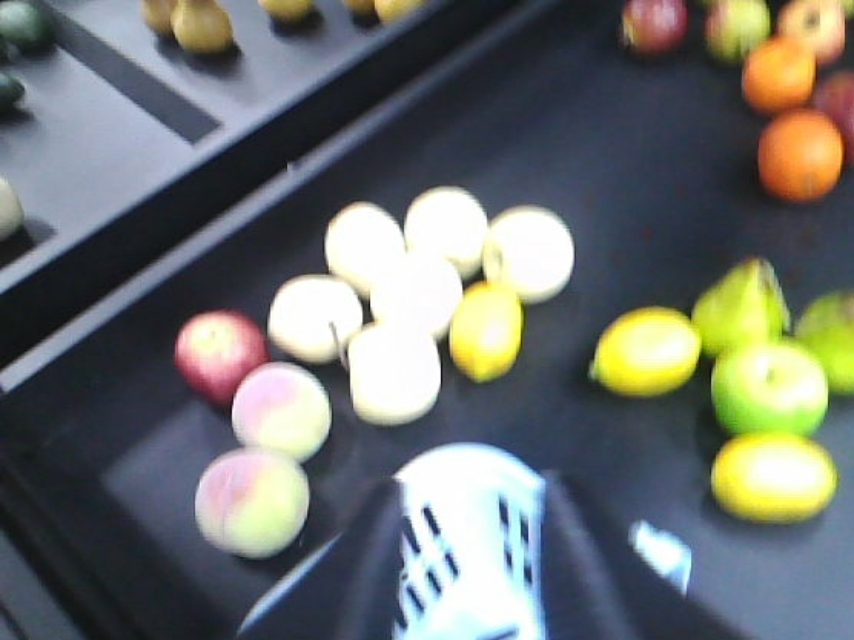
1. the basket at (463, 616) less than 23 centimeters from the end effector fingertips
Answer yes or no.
no
